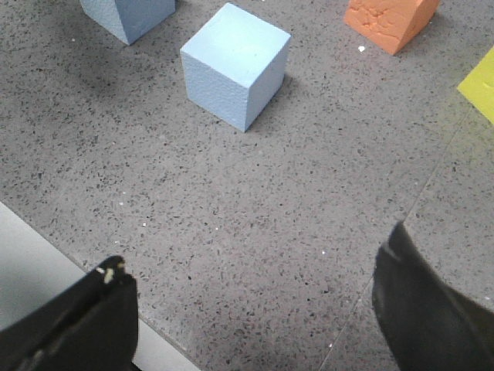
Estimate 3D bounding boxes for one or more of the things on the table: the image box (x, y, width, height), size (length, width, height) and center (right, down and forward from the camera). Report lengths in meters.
light blue cube: [181, 3, 110, 129], [0.061, 0.061, 0.060], [-0.008, -0.088, 0.298] m

